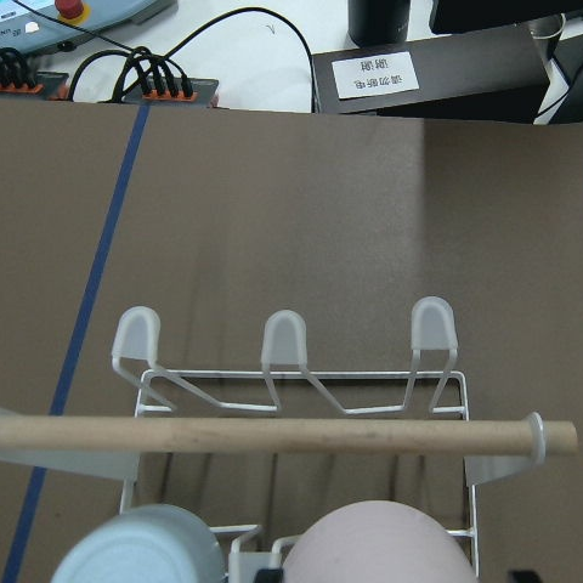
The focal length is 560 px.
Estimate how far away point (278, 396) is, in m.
0.403
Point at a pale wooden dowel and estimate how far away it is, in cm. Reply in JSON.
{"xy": [21, 431], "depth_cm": 22.5}
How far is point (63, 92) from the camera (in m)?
0.631
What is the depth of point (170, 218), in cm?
46.2
